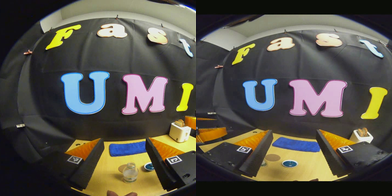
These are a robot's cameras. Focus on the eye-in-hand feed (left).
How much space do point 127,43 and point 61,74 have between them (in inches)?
22.26

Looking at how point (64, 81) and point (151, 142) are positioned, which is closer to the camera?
point (151, 142)

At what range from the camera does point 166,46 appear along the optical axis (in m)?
0.483

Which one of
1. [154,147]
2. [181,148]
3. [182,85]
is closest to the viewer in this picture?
[154,147]

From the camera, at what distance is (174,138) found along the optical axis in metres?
0.477

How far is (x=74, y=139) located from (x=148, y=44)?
1.115m

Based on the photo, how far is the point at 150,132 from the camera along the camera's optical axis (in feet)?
1.953

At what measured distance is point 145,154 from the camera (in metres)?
0.405

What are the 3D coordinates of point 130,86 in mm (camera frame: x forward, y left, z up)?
(549, -213, 90)

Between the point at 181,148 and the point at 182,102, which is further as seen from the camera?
the point at 182,102

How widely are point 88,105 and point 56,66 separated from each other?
0.425 metres

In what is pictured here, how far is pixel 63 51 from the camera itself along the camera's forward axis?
58.8cm

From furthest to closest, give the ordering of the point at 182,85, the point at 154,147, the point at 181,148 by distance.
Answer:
the point at 182,85
the point at 181,148
the point at 154,147

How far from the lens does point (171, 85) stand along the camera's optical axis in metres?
0.522

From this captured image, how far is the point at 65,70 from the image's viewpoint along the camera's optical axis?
59.3 cm

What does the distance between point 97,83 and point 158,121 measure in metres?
0.601

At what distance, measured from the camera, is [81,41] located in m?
0.572

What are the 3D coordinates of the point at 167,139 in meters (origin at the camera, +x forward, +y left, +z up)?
(0.521, -0.593, -0.449)

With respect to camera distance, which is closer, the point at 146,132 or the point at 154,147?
the point at 154,147

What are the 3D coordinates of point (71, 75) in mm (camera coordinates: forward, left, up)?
(590, 200, 179)

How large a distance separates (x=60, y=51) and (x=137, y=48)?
0.632 meters

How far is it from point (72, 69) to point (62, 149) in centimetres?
74.2

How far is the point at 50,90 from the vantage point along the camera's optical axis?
60.9 centimetres
